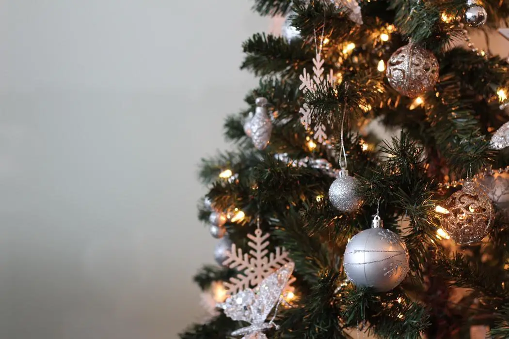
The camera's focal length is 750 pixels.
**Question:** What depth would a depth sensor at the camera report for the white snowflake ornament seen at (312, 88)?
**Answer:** Roughly 79 cm

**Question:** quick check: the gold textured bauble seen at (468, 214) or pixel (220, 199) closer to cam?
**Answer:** The gold textured bauble seen at (468, 214)

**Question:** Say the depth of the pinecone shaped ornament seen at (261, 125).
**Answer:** Roughly 90 cm

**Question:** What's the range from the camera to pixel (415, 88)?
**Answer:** Roughly 80 cm

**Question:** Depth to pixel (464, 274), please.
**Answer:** Roughly 81 cm

